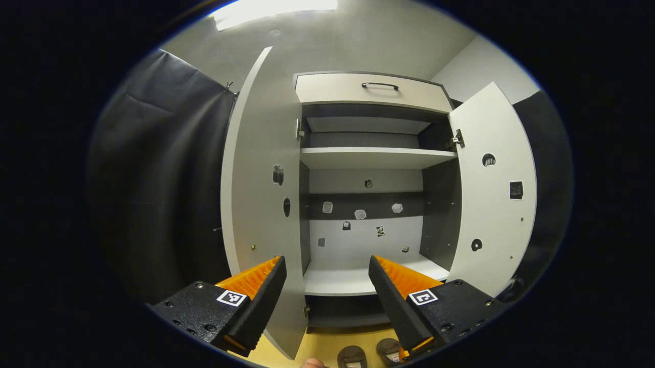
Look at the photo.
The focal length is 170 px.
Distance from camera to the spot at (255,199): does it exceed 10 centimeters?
yes
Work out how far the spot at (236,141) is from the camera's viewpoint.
13.4 centimeters
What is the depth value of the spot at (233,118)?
13.6 centimeters
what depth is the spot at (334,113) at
45.6 centimeters
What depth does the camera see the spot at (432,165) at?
54.6 centimeters
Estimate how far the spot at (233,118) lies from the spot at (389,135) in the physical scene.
65.6 centimeters
